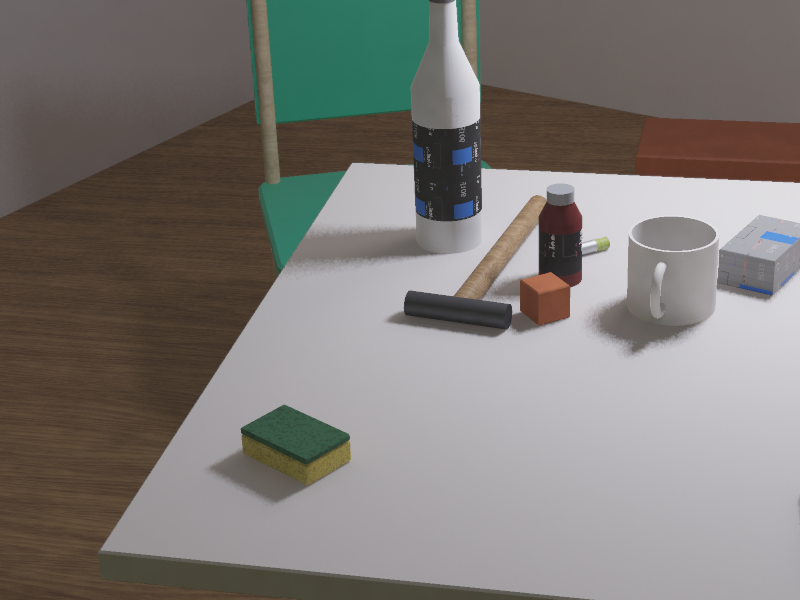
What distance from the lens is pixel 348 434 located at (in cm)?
145.8

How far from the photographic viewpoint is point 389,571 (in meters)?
1.319

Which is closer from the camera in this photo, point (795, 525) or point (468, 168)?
point (795, 525)

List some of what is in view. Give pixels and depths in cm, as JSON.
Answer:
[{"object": "cube", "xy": [545, 298], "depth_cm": 167.7}, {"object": "sponge", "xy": [296, 444], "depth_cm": 144.6}]

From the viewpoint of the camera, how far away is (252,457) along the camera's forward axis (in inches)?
58.19

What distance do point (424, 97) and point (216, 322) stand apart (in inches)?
73.05

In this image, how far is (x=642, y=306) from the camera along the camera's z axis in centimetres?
168.4

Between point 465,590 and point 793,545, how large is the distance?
0.271 m

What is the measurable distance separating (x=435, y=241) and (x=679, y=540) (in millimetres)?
605

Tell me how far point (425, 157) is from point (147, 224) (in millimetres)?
2339

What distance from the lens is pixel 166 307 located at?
3641 millimetres

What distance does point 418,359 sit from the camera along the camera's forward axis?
163.5 cm

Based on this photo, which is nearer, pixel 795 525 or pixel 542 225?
pixel 795 525

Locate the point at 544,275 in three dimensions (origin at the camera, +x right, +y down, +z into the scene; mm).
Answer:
(151, -26, 1708)

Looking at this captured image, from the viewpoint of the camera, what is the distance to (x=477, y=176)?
1.833m

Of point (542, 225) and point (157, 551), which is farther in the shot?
point (542, 225)

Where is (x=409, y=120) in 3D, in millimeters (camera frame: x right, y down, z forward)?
(27, -508, 4640)

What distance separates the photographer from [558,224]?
173.1 cm
